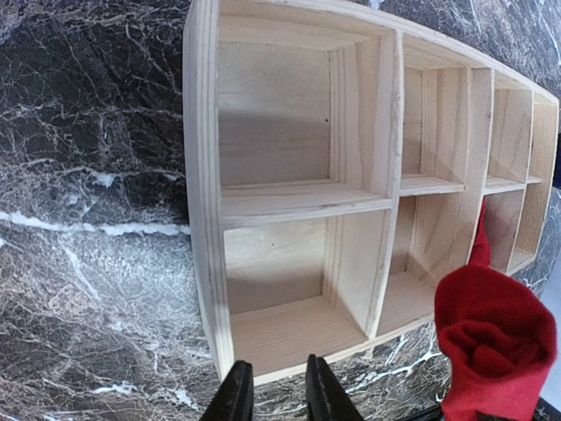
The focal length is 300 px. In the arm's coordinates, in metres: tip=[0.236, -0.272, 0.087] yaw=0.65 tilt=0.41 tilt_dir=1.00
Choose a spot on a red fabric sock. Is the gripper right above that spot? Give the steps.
Red fabric sock: at (497, 337)
Where the gripper would land: (224, 272)
Offset right in the picture ~ 0.058 m
Offset up in the picture ~ 0.016 m (measured parallel to the ground, though from here the point appears below the landing spot)
Picture right, in the arm's axes = (cos(yaw), sin(yaw)) = (cos(0.65), sin(0.65)) = (0.796, 0.605)
Picture up, in the arm's axes = (-sin(yaw), cos(yaw)) = (-0.605, 0.796)
Move = offset right * picture right + offset up * picture up = 0.058 * (0.796, 0.605) + 0.016 * (-0.605, 0.796) = (0.036, 0.048) m
Target = tip + move = (0.236, -0.272) + (0.036, 0.048) = (0.272, -0.224) m
Length of the move = sqrt(0.036**2 + 0.048**2) = 0.060 m
Lined up (within 0.02 m)? 0.060 >= 0.02, so no
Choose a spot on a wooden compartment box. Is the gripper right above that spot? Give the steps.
Wooden compartment box: at (351, 135)
Where the gripper would land: (224, 272)
Offset right in the picture ~ 0.063 m
Offset up in the picture ~ 0.071 m
Picture right, in the arm's axes = (cos(yaw), sin(yaw)) = (cos(0.65), sin(0.65)) = (0.796, 0.605)
Picture up, in the arm's axes = (-sin(yaw), cos(yaw)) = (-0.605, 0.796)
Move = offset right * picture right + offset up * picture up = 0.063 * (0.796, 0.605) + 0.071 * (-0.605, 0.796) = (0.007, 0.095) m
Target = tip + move = (0.236, -0.272) + (0.007, 0.095) = (0.243, -0.177) m
Length of the move = sqrt(0.007**2 + 0.095**2) = 0.095 m
Lined up (within 0.02 m)? 0.095 >= 0.02, so no
